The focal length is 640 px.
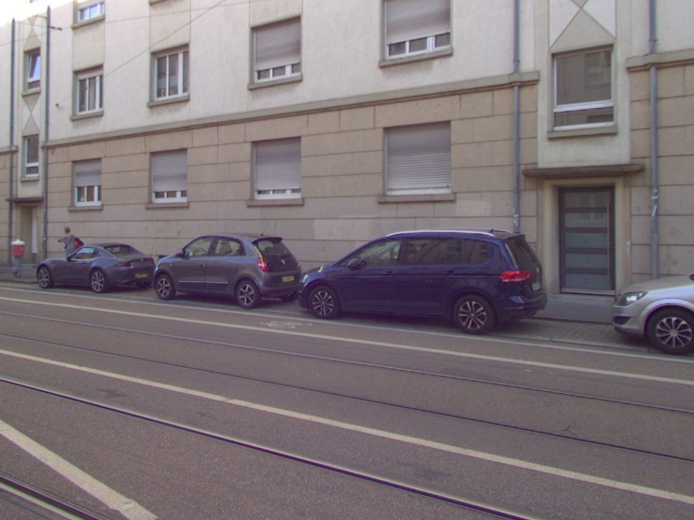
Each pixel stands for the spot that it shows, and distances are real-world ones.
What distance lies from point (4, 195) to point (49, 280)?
9.76 meters

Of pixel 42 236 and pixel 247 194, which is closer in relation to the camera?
pixel 247 194

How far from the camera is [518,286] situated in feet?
34.7

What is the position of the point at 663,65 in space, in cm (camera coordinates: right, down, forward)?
(587, -358, 1293)

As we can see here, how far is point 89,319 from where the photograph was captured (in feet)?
35.0

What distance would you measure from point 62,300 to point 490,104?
10.6 metres

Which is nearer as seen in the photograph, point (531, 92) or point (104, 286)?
point (531, 92)

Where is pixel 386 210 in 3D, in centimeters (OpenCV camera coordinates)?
(92, -117, 1584)

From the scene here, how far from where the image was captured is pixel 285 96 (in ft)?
56.5

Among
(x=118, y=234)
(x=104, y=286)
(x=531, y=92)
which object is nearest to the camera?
(x=531, y=92)

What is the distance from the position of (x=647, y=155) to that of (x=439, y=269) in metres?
5.14

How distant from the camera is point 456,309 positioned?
1101cm

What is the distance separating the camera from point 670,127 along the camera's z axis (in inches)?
510

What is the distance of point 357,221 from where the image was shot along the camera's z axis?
639 inches

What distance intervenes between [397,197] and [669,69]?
231 inches

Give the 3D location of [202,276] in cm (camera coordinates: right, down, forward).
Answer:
(-317, 36, 1381)

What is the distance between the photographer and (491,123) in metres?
14.6

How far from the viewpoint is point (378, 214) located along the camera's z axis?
1597 cm

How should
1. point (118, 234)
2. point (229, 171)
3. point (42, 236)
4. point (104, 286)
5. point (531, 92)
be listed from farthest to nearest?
point (42, 236) > point (118, 234) > point (229, 171) > point (104, 286) > point (531, 92)

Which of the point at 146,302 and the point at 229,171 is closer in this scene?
the point at 146,302

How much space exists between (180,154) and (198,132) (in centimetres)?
115

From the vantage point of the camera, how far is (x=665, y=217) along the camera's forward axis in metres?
13.1

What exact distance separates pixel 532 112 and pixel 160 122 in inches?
443
